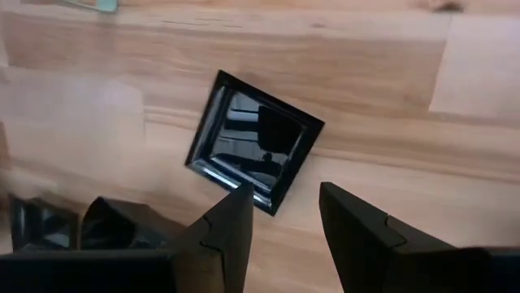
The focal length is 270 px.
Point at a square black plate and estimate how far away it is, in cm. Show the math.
Pixel: (253, 138)
Edge pixels: (201, 119), (299, 169)
Size in the image = √((299 - 201)² + (169 - 119)²) = 110 px
True size ≈ 6.5 cm
Distance = focal length × true size / size in the image = 270 × 6.5 / 110 = 16.0 cm
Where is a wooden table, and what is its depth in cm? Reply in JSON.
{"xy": [390, 74], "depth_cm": 13.5}
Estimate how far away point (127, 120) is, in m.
0.183
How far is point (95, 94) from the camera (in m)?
0.184
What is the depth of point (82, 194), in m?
0.211
